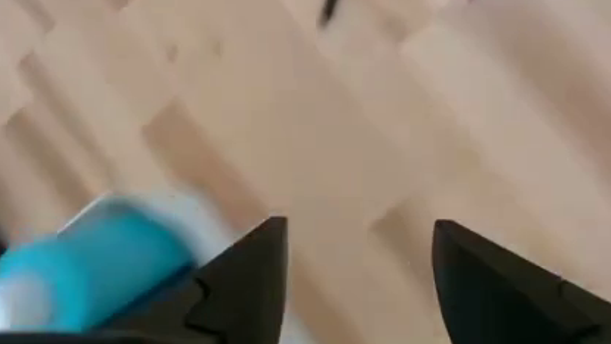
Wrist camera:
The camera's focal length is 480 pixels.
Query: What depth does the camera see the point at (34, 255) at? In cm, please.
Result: 20.5 cm
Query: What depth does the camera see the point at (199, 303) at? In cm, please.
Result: 6.8 cm
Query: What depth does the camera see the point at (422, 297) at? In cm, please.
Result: 31.4 cm
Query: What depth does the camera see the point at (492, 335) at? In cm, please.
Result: 7.7 cm
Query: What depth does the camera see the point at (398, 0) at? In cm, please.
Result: 29.6 cm
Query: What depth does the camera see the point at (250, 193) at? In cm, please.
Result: 33.0 cm
